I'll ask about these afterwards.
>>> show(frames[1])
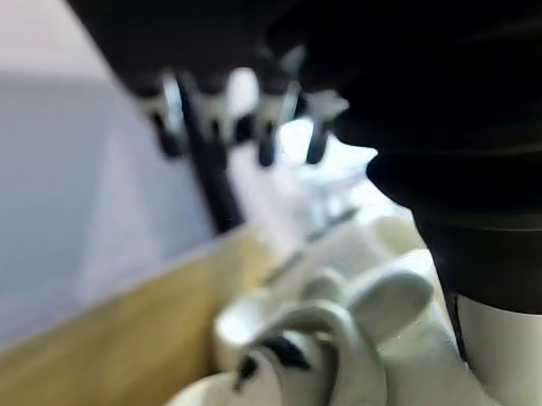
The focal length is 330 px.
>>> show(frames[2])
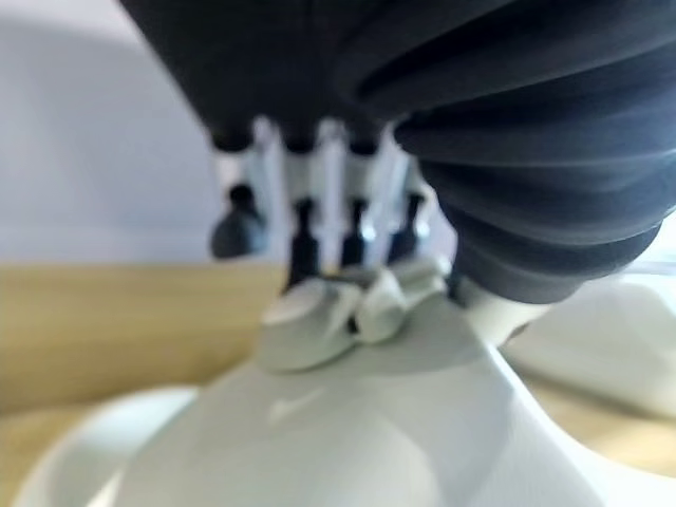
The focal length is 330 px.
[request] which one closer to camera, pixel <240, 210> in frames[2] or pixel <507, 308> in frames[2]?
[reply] Pixel <507, 308> in frames[2]
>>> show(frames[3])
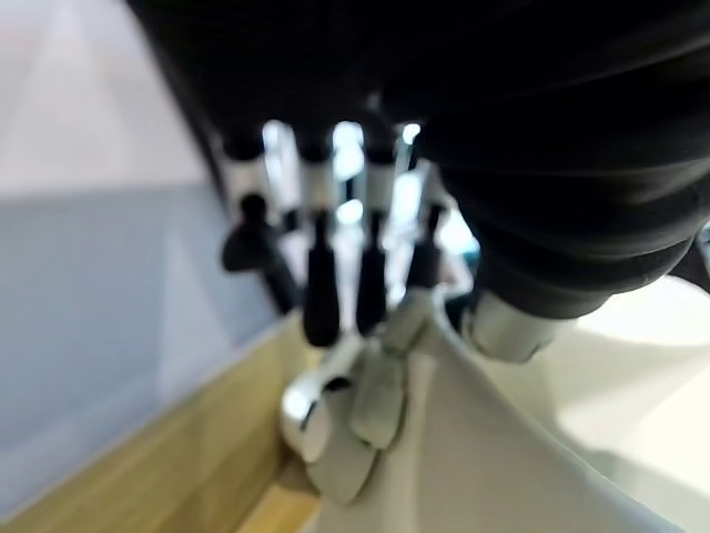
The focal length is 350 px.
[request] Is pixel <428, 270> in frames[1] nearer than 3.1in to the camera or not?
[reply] Nope
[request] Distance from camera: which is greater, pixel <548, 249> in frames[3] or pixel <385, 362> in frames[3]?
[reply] Pixel <385, 362> in frames[3]
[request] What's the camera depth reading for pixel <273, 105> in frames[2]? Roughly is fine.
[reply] About 4in
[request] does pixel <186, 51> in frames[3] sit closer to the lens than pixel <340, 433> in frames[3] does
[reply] Yep
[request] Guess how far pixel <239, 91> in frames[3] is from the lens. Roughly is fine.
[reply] About 3in
